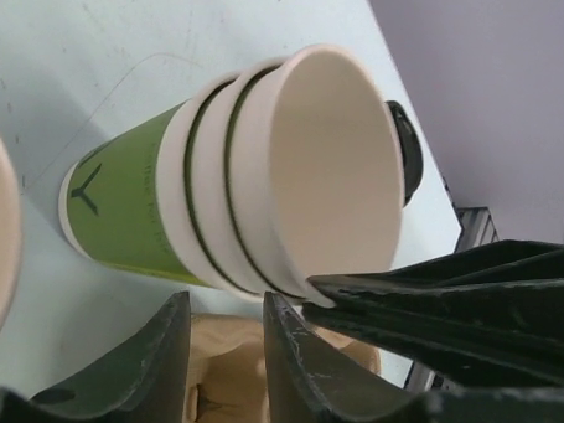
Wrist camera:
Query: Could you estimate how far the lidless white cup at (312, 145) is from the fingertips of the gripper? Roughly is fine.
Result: 9cm
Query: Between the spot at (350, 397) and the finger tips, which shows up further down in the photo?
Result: the spot at (350, 397)
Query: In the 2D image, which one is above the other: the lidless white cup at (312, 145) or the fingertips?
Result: the lidless white cup at (312, 145)
